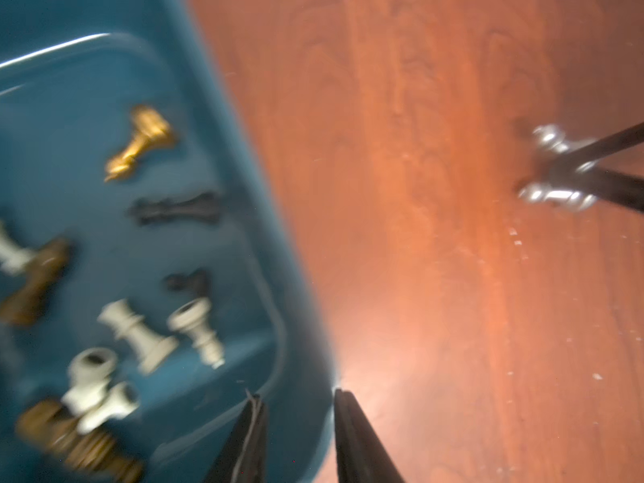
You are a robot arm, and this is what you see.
- Is the point at (337, 293) further away from the camera than the point at (531, 279)?
1: No 2: Yes
- 1
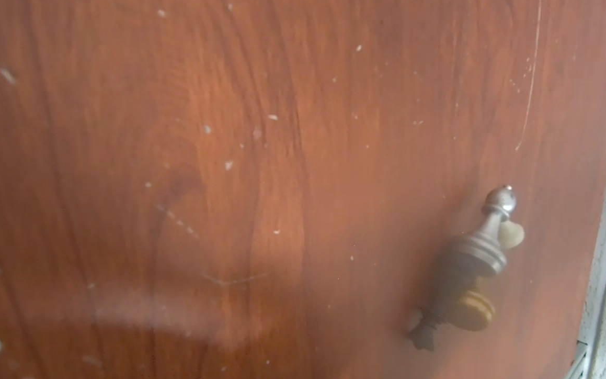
- Is the point at (283, 196) further away from the camera than the point at (71, 45)?
1: No 2: Yes
- 2
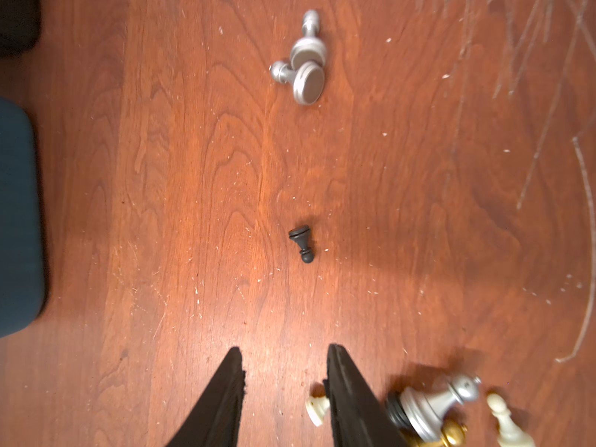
- Is the point at (119, 419) further away from the camera than the point at (571, 385)?
1: Yes 2: No
- 1
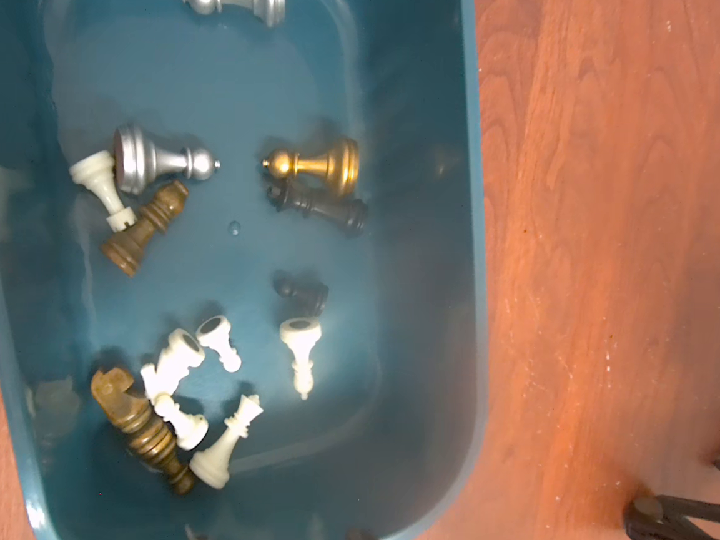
- Is the point at (343, 231) further away from the camera than the point at (634, 72)?
1: Yes 2: No
- 2
